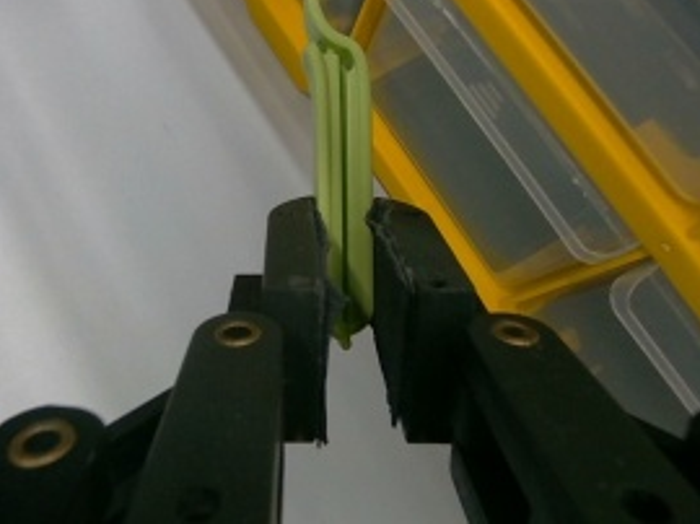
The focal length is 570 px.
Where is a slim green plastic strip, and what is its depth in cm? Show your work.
Location: (340, 180)
Edges: (334, 27), (357, 327)
Span in pixels = √((357 − 334)² + (327 − 27)²) = 301 px
True span ≈ 4.7 cm
Depth = focal length × true span / span in pixels = 570 × 4.7 / 301 = 8.9 cm
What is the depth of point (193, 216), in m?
0.246
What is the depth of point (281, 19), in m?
0.260
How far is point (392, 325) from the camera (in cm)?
8.0
